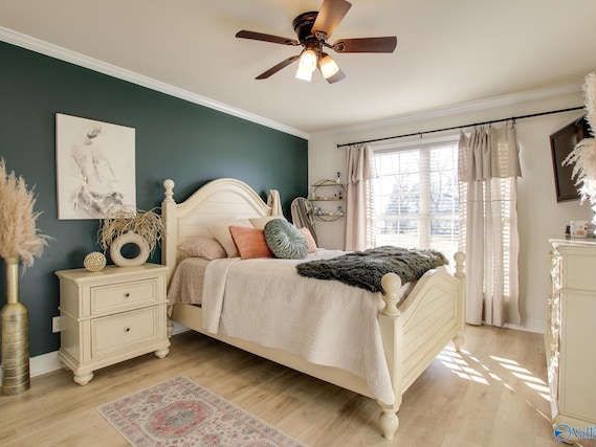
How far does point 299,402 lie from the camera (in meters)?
2.05

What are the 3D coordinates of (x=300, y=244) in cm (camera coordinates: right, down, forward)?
(2, 20, 299)

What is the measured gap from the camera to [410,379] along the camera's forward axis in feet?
6.37

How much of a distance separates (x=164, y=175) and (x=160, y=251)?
0.76 metres

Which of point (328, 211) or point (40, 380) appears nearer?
point (40, 380)

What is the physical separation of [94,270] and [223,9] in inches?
79.7

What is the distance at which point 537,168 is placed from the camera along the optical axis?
343 centimetres

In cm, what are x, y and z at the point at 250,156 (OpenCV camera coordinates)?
(-62, -87, 410)

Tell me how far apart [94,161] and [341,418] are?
8.71ft

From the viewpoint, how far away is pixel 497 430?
5.94ft

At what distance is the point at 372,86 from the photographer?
124 inches

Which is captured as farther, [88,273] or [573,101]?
[573,101]

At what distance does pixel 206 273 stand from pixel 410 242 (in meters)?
2.74

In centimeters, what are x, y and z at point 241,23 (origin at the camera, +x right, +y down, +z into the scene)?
(-38, -133, 210)

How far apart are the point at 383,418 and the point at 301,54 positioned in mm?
2173

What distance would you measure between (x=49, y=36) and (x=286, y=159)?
2.99 metres

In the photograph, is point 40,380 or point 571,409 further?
point 40,380

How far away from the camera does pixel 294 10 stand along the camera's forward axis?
77.1 inches

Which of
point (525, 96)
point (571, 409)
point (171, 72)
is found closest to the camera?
point (571, 409)

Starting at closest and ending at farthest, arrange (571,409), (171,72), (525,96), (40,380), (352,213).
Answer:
(571,409), (40,380), (171,72), (525,96), (352,213)

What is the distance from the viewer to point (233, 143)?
152 inches

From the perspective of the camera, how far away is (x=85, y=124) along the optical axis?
252 centimetres

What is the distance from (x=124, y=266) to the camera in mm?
2584
